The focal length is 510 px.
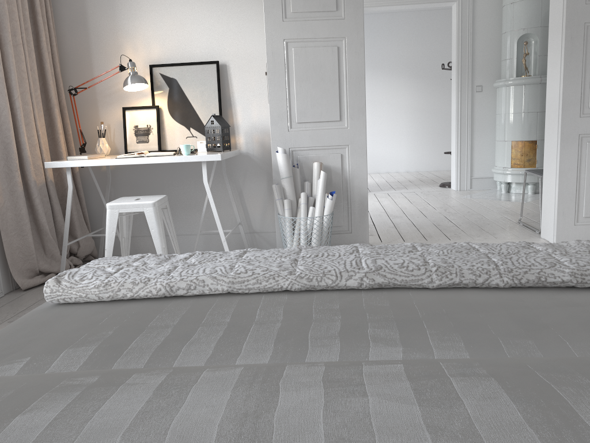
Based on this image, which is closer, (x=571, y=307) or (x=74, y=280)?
(x=571, y=307)

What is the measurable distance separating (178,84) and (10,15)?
1.07m

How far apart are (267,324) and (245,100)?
2891 millimetres

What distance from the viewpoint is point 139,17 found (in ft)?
11.7

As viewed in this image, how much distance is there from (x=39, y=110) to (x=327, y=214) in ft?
6.59

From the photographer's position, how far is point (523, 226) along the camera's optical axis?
4297 mm

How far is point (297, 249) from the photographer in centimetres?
130

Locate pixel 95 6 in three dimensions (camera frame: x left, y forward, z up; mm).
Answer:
(1399, 3581, 1496)

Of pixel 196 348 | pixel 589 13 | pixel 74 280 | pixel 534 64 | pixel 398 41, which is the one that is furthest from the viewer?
pixel 398 41

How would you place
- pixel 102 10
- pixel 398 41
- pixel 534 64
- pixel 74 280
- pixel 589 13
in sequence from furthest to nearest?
pixel 398 41 → pixel 534 64 → pixel 102 10 → pixel 589 13 → pixel 74 280

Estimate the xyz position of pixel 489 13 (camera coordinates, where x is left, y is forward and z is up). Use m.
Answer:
(-2.37, 6.22, 2.51)

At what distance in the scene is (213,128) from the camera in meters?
3.35

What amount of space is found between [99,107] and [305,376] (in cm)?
354

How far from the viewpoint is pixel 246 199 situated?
3.76 meters

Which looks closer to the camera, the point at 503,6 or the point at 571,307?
the point at 571,307

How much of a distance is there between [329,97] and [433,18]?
638 centimetres

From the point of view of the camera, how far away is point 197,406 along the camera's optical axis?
0.57m

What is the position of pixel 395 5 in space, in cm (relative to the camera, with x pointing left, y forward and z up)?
(-124, 629, 264)

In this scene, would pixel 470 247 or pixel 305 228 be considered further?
pixel 305 228

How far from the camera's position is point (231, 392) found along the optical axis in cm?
60

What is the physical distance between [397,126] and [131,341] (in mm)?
8807

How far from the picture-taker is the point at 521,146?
5923mm

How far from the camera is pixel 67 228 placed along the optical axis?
3.21 m
